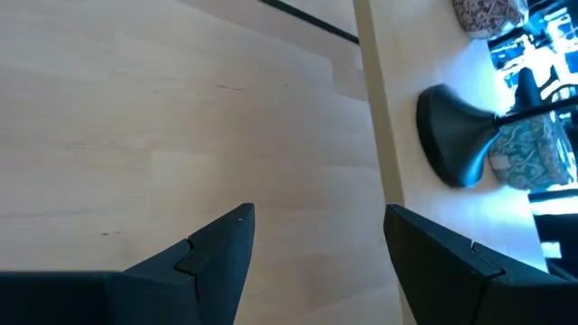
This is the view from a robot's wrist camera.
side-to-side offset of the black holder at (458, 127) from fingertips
86 millimetres to the right
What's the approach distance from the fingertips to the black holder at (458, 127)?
69 millimetres
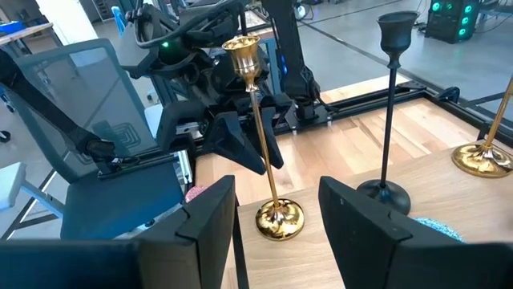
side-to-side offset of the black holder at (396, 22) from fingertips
106 millimetres to the right
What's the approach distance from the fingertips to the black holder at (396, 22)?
141 millimetres
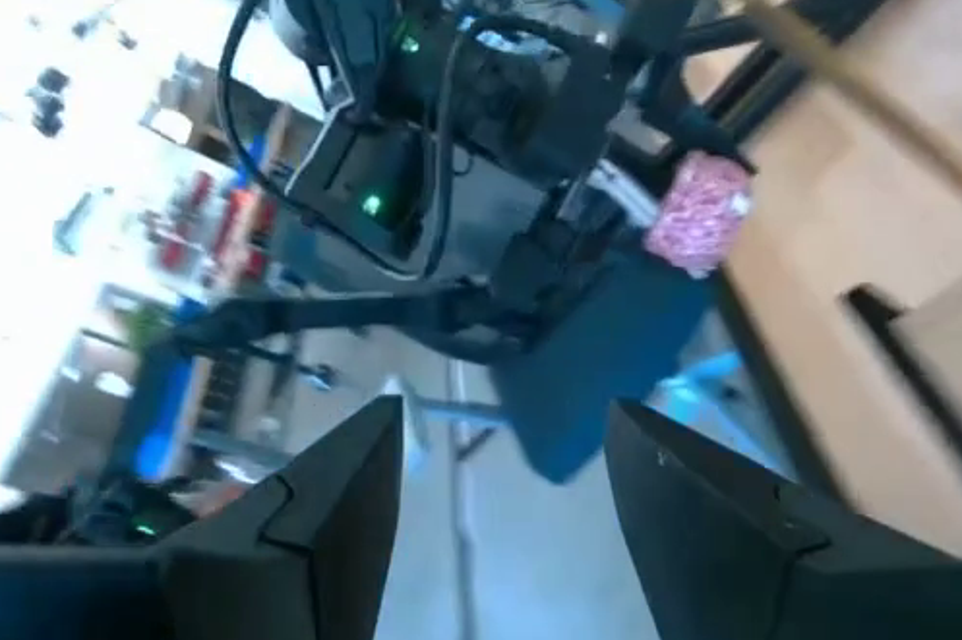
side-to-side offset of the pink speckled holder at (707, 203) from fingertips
129 millimetres to the right
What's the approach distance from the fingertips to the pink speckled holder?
249 millimetres
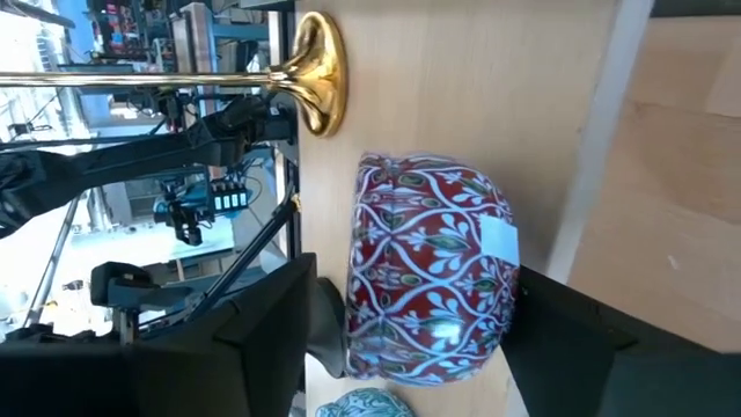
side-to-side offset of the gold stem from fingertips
112 millimetres to the left
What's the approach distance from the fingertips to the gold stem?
84 millimetres
